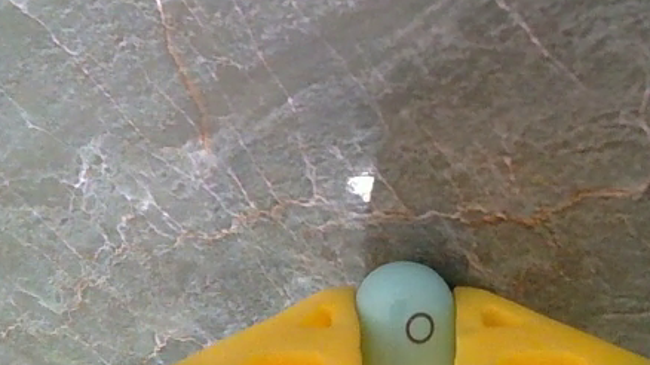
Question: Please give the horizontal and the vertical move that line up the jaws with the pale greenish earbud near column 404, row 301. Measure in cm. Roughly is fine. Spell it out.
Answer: left: zero centimetres, up: one centimetre

